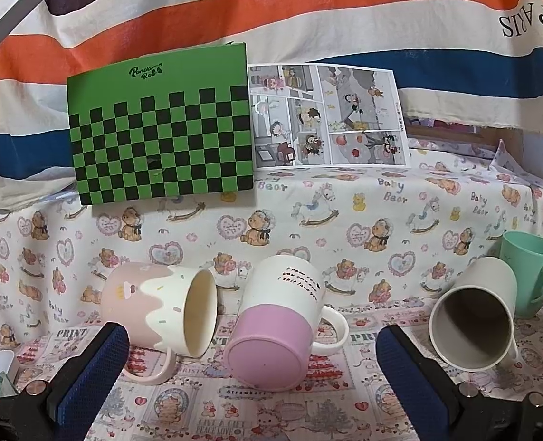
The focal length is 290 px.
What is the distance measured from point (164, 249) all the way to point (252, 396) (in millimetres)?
168

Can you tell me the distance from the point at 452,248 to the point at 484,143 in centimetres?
26.9

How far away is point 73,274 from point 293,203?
10.28 inches

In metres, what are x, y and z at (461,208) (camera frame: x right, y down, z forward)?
(0.227, -0.018, 0.297)

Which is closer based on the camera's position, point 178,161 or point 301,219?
point 178,161

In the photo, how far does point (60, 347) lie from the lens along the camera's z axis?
24.9 centimetres

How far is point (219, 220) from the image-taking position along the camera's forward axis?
0.925 feet

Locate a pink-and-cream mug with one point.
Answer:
(166, 311)

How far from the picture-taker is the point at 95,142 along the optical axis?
0.226 meters

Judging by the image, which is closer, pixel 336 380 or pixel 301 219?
pixel 336 380

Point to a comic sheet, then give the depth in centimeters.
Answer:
[328,119], 36.9 centimeters

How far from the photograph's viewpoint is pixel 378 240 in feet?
0.997

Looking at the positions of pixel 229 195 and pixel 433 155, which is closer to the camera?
pixel 229 195

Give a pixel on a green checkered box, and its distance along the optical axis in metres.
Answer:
[162,133], 0.232 metres

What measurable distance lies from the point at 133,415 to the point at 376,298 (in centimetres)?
28.3

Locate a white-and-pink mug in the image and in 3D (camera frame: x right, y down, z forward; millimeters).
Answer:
[276,332], at (4, 76, 189)

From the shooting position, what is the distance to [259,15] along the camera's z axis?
13.42 inches

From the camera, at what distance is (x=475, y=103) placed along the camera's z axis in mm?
313

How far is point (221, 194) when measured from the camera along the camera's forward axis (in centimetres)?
27.5

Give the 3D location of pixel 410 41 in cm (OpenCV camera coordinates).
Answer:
(20.7, -26.4, 33.4)

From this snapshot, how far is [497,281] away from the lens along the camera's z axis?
20.6 centimetres
